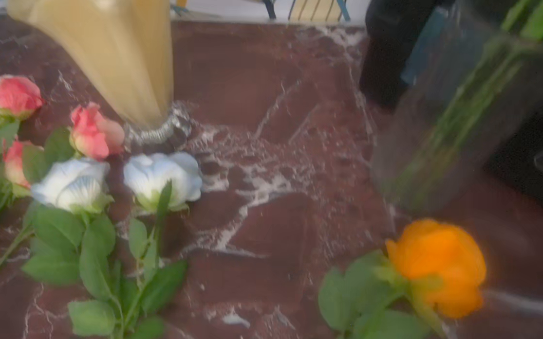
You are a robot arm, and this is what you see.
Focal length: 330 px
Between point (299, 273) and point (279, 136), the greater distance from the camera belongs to point (279, 136).
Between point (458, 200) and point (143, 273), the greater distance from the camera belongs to point (458, 200).
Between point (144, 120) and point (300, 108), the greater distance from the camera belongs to point (300, 108).
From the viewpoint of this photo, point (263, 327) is 32 centimeters away.
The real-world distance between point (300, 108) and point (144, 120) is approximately 20 centimeters.
